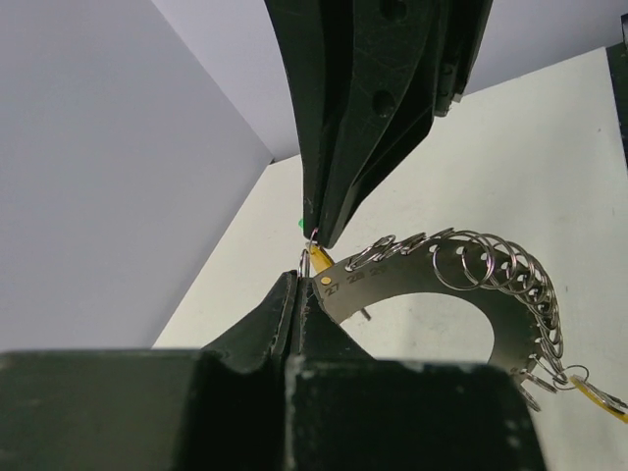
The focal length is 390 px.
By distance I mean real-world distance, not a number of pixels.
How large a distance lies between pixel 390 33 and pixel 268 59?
31.04 inches

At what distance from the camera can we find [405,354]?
398 millimetres

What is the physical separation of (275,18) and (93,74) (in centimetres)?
71.4

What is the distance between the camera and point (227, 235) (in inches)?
33.25

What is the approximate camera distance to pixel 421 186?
570 millimetres

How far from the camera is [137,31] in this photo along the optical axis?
763mm

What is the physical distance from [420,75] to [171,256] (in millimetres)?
706

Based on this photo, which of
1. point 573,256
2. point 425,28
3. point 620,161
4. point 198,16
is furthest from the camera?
point 198,16

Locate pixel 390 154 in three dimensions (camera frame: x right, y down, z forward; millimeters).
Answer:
(37, -40, 183)

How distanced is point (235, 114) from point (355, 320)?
67.1 centimetres

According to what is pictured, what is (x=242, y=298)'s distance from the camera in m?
0.640

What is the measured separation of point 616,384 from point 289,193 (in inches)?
24.53

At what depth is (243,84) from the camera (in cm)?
88.9

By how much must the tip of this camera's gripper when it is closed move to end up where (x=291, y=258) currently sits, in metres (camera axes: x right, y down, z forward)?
(-0.028, 0.014, 0.489)

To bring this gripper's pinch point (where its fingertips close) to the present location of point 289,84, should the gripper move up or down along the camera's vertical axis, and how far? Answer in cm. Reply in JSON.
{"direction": "up", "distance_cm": 7.4}

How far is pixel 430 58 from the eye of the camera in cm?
13.4

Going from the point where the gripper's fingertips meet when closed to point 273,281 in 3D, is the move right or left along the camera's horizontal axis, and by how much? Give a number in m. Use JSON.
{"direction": "left", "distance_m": 0.057}

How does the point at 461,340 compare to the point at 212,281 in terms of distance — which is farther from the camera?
the point at 212,281

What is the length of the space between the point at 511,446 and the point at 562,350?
0.349 meters

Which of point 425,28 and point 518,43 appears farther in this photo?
point 518,43

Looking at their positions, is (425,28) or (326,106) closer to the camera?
(425,28)

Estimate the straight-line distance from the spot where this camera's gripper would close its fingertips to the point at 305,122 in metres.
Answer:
0.063

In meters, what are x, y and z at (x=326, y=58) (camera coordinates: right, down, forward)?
(0.005, -0.060, 0.127)

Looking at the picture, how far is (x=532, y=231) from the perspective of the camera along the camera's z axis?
1.349 ft

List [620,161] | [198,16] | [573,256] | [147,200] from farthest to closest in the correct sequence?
[198,16], [147,200], [620,161], [573,256]

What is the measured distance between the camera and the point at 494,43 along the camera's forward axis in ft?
2.099

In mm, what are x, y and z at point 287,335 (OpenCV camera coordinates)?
(-6, 22, 89)
